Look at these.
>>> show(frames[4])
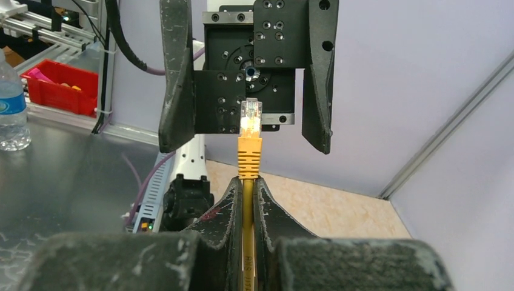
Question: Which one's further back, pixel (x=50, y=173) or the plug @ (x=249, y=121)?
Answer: Pixel (x=50, y=173).

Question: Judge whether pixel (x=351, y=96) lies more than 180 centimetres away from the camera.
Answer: No.

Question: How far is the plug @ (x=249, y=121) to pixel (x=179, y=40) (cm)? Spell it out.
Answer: Eight centimetres.

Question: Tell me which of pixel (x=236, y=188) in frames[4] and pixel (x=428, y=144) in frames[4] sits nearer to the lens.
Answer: Pixel (x=236, y=188) in frames[4].

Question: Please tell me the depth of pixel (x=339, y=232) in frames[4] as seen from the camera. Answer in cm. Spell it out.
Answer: Seventy-six centimetres.

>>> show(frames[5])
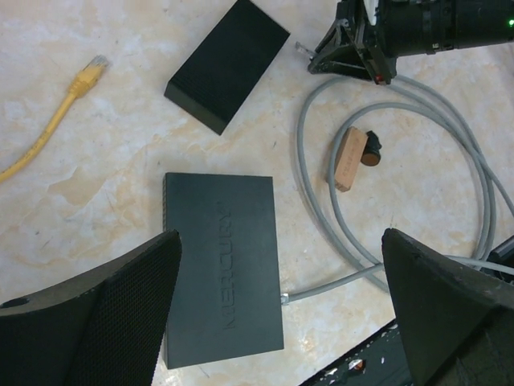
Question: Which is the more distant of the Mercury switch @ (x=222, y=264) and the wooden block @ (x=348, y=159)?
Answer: The wooden block.

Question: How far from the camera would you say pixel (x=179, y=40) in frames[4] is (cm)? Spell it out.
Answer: Seventeen centimetres.

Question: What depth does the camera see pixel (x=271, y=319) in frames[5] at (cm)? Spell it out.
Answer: Thirty-one centimetres.

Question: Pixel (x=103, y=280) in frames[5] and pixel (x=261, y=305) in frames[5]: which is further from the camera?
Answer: Pixel (x=261, y=305) in frames[5].

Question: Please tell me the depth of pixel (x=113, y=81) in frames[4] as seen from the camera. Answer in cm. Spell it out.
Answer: Sixty-eight centimetres.

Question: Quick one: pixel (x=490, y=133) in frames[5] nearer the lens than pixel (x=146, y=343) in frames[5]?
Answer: No.

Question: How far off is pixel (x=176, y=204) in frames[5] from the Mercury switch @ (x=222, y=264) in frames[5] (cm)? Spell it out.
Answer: Seven centimetres.

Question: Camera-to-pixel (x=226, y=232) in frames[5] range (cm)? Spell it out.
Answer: Thirty-one centimetres.

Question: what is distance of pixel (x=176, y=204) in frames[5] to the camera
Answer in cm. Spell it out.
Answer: Thirty centimetres.

